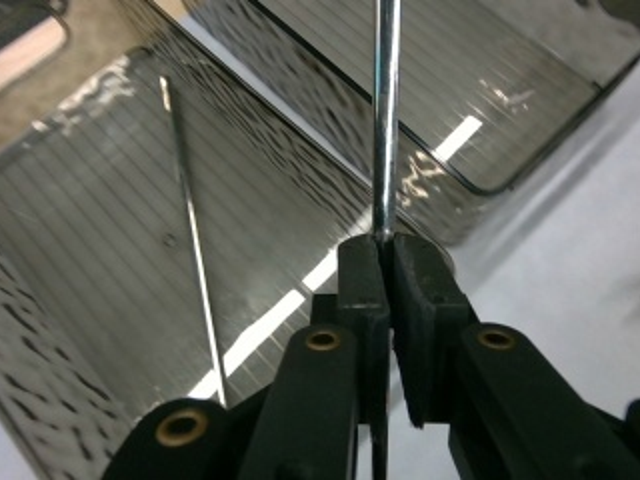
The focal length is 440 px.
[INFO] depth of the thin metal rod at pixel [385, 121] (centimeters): 9.2
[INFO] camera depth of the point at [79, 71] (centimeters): 28.8
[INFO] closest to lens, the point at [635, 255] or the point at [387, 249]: point at [387, 249]
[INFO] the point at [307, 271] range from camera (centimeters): 24.1
